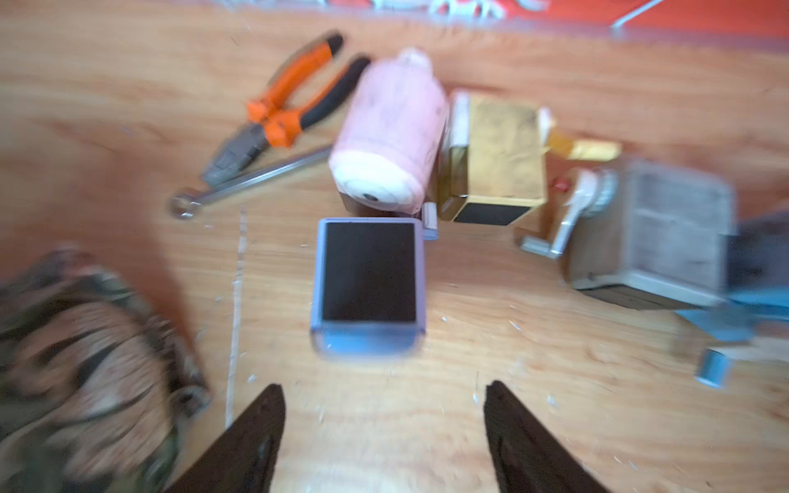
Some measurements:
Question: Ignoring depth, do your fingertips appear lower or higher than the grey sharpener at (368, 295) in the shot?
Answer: lower

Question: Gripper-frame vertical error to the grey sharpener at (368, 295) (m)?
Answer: 0.010 metres up

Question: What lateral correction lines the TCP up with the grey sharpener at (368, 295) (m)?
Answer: 0.009 metres to the left

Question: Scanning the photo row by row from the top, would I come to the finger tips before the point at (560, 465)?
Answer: yes

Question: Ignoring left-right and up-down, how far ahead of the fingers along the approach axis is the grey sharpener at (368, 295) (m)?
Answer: 0.041 metres

